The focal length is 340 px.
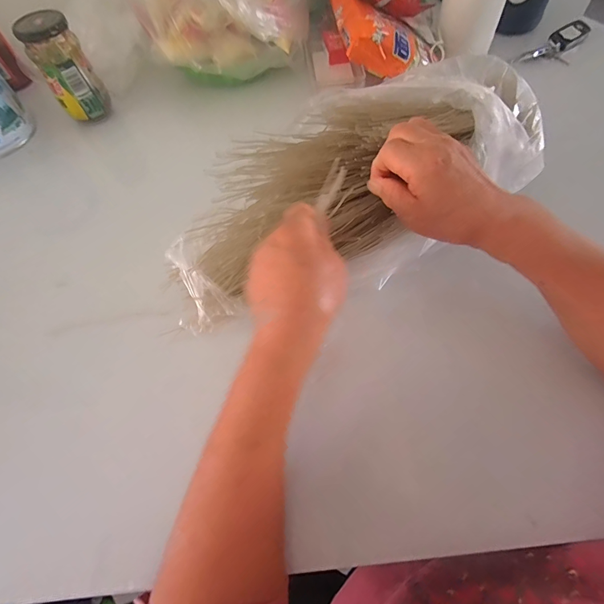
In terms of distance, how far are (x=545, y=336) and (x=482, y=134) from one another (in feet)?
0.63

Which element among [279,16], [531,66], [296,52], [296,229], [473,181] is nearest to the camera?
[296,229]

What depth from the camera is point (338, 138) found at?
1.093 ft

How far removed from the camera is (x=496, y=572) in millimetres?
275

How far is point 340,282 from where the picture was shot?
0.24 m

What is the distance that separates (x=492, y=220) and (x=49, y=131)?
2.258ft

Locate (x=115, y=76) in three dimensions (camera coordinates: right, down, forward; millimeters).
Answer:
(-302, -366, 560)

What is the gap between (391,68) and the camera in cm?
47.3

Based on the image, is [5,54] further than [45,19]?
Yes

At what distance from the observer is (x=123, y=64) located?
55.5cm

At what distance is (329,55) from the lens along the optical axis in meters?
0.52

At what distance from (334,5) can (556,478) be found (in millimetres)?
654

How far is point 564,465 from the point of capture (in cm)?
30.4

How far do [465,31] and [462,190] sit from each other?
41.7 centimetres

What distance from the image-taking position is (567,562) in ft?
0.81

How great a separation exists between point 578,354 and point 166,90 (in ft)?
2.11

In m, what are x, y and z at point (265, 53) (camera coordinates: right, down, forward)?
(-0.052, -0.349, 0.484)

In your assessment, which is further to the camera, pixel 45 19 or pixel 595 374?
pixel 45 19

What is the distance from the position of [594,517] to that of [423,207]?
0.29 m

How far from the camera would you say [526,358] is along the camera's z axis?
0.32 m

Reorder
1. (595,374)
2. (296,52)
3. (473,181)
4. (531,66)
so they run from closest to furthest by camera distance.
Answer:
(473,181) → (595,374) → (296,52) → (531,66)

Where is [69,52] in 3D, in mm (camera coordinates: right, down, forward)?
(-317, -340, 469)

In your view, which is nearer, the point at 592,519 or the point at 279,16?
the point at 592,519
